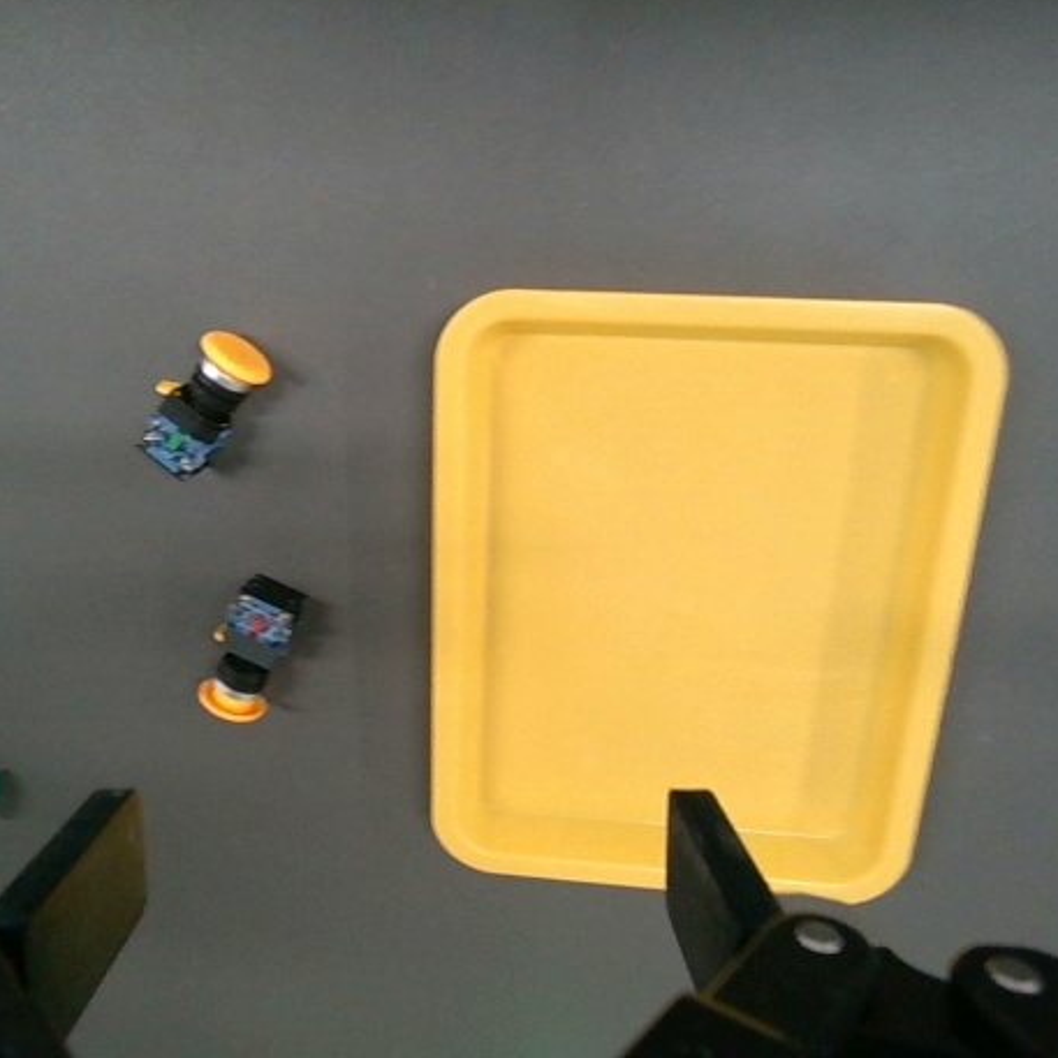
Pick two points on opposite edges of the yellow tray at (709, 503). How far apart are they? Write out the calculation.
Real size ≈ 26.6 cm
Edge pixels: (435, 586), (962, 604)
Apparent size = √((962 − 435)² + (604 − 586)²) = 527 px
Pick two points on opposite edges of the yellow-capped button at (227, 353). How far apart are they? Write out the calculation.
Real size ≈ 3.8 cm
Edge pixels: (203, 341), (271, 375)
Apparent size = √((271 − 203)² + (375 − 341)²) = 76 px
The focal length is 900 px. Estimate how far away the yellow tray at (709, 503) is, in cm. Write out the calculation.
Distance = focal length × real size / apparent size = 900 × 26.6 / 527 = 45.4 cm
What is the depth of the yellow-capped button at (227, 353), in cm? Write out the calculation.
Distance = focal length × real size / apparent size = 900 × 3.8 / 76 = 45.0 cm
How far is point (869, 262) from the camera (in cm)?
43.1
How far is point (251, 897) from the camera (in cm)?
59.3
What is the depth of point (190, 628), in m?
0.54
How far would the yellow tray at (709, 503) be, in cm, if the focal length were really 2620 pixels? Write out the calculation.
Distance = focal length × real size / apparent size = 2620 × 26.6 / 527 = 132.2 cm
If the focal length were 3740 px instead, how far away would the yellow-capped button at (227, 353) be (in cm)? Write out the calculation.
Distance = focal length × real size / apparent size = 3740 × 3.8 / 76 = 187.0 cm
